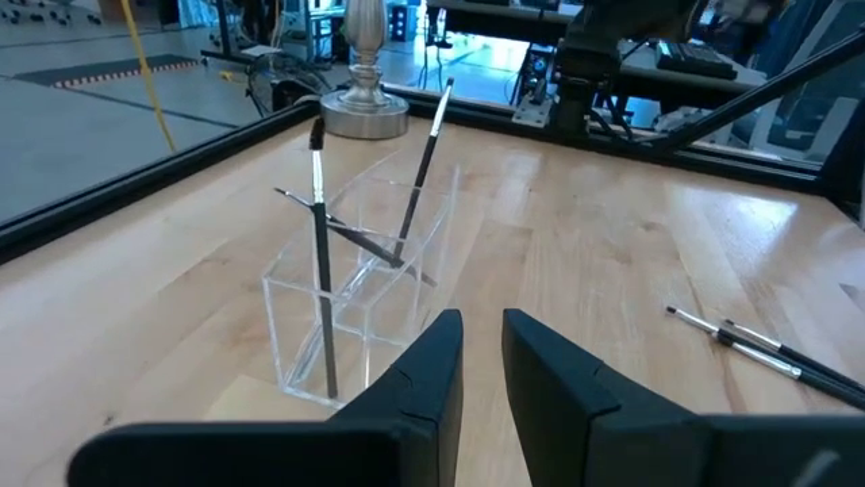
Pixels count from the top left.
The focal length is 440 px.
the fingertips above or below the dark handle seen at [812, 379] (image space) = above
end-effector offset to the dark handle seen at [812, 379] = 238 millimetres right; 123 millimetres down; 144 millimetres forward
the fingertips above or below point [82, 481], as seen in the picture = above
